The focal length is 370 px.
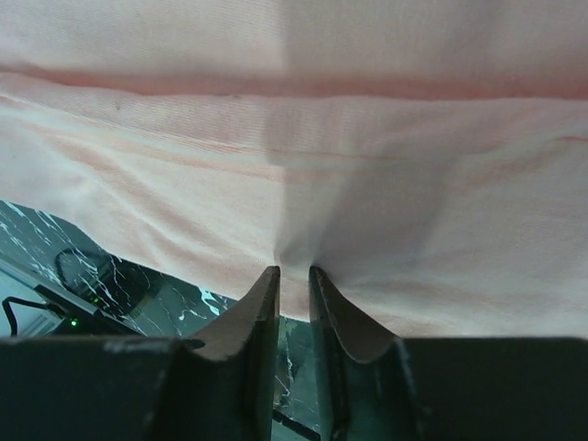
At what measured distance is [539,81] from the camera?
7.1 cm

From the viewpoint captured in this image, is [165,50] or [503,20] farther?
[165,50]

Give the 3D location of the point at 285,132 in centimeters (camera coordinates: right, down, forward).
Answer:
(-0.2, -2.5, 10.6)

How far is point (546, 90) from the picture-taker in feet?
0.236

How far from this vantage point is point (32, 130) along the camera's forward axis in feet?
0.599

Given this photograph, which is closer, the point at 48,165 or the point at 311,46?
the point at 311,46

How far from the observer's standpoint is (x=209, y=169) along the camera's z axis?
0.445ft

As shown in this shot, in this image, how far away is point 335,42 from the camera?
0.085m

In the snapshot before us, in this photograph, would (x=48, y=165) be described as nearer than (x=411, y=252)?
No

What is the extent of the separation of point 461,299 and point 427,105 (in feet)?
0.218

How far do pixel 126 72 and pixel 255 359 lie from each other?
0.357 feet

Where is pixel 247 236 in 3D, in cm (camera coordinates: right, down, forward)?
(-1.9, 0.7, 15.1)

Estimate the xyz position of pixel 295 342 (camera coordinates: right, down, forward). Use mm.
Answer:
(1, 73, 217)

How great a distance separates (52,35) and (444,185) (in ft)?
0.464

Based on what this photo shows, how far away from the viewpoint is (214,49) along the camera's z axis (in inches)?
4.04

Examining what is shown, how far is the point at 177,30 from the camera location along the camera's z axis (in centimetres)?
10.3

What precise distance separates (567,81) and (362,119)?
42mm

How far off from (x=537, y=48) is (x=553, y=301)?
0.227 ft

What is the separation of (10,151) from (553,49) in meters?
0.259

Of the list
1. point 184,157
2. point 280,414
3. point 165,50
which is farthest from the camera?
point 280,414

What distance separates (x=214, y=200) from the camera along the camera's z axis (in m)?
0.146

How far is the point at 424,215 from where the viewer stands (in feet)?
0.339

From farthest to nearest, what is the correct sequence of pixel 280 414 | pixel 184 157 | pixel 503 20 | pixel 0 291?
pixel 0 291
pixel 280 414
pixel 184 157
pixel 503 20
